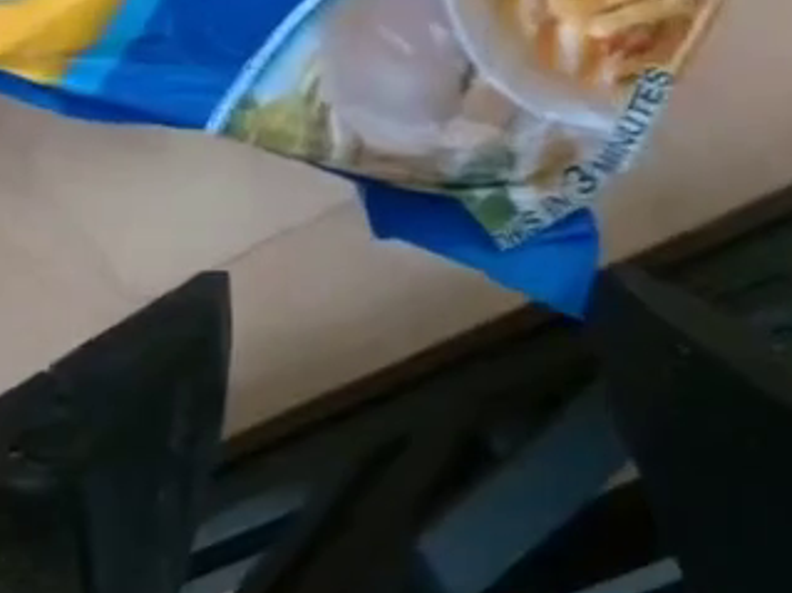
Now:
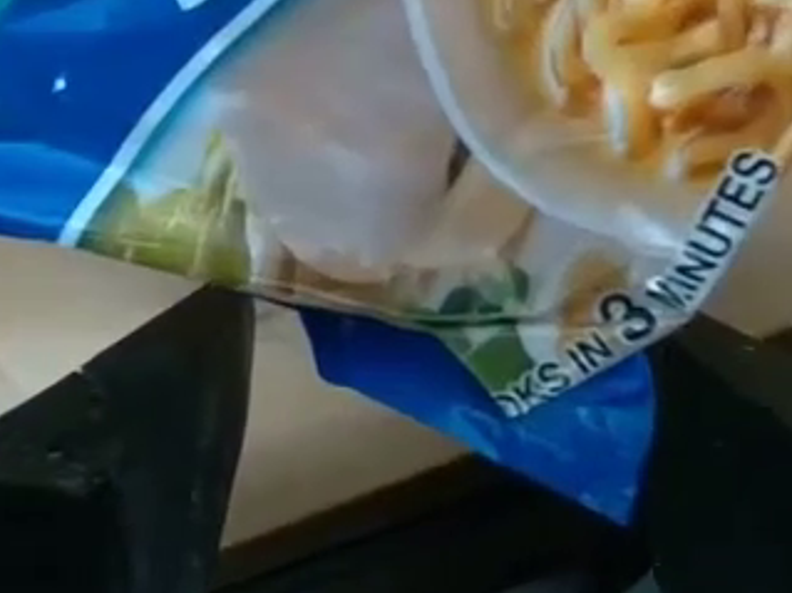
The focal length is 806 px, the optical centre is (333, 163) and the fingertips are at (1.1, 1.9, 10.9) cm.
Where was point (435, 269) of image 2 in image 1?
[453, 147]
